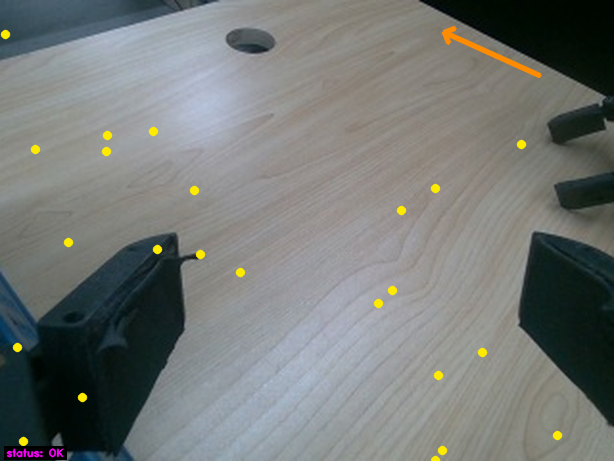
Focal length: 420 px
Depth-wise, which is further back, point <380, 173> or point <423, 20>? Point <423, 20>
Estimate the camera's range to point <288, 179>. Roughly 304 mm
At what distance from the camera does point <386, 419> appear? Roughly 209 mm
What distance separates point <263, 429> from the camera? Roughly 200 mm
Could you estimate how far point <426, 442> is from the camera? Roughly 205 mm
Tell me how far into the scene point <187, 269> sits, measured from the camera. Roughly 248 mm
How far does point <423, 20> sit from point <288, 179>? Roughly 325 mm
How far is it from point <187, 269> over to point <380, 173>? Roughly 162 mm
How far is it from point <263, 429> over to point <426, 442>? Roughly 81 mm
